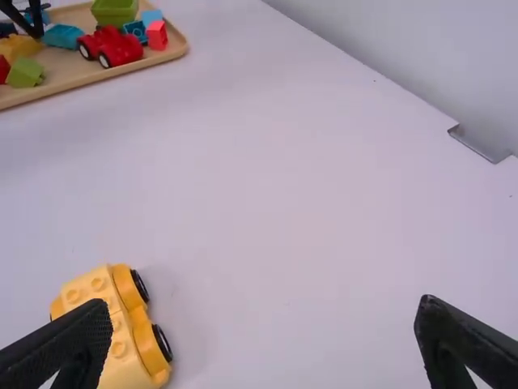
**Tell me how the hand must move, in its own frame, to be at the paler yellow block located at (139, 358).**
Left by 0.074 m, down by 0.098 m and forward by 0.058 m

